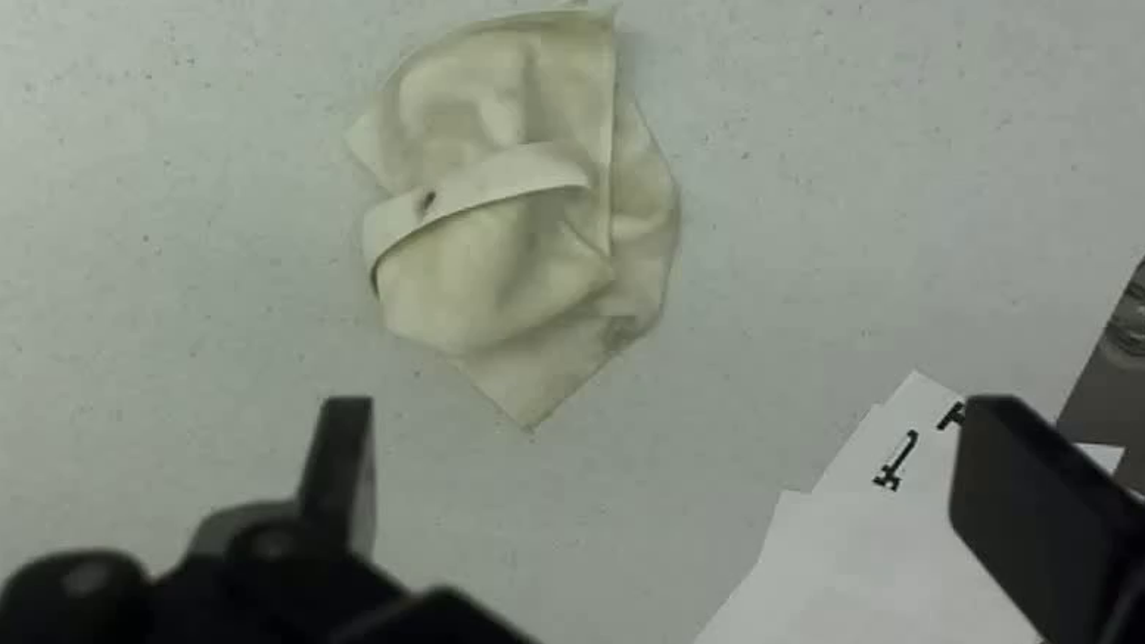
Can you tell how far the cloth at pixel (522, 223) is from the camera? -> 51.3 centimetres
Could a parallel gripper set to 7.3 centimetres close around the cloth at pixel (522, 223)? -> no
